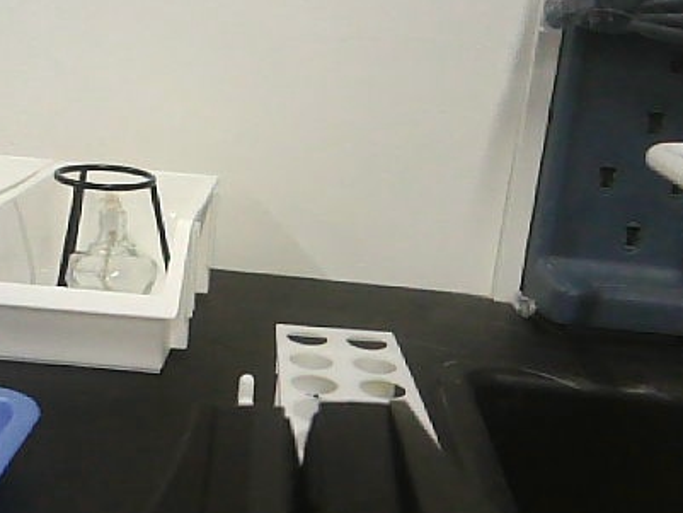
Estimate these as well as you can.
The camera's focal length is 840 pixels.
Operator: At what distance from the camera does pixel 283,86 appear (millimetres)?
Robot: 834 millimetres
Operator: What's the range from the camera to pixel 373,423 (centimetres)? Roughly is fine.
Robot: 11 centimetres
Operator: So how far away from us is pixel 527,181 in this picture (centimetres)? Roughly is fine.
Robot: 85 centimetres
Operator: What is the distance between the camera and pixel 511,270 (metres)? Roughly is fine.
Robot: 0.87 metres
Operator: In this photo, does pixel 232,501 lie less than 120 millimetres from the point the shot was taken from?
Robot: yes
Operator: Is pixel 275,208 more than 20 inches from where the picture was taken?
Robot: yes
